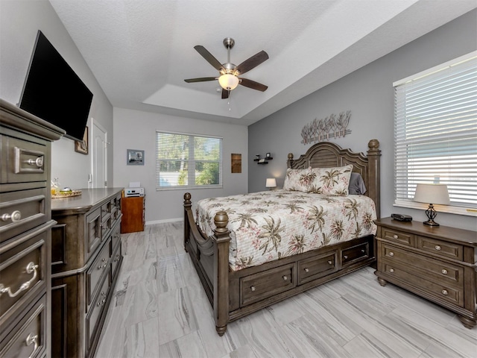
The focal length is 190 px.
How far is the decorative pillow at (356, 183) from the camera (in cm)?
284.2
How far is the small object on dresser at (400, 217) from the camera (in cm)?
222.3
